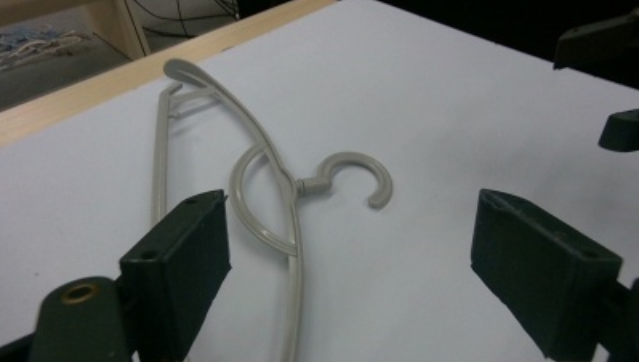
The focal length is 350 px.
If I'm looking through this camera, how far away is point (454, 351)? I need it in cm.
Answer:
~20.9 cm
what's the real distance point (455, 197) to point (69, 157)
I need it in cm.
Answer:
~46.8 cm
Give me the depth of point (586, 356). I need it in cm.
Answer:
~6.9 cm
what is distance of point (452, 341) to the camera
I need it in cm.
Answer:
~21.2 cm
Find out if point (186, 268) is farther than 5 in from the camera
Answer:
no
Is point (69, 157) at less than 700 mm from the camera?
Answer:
yes
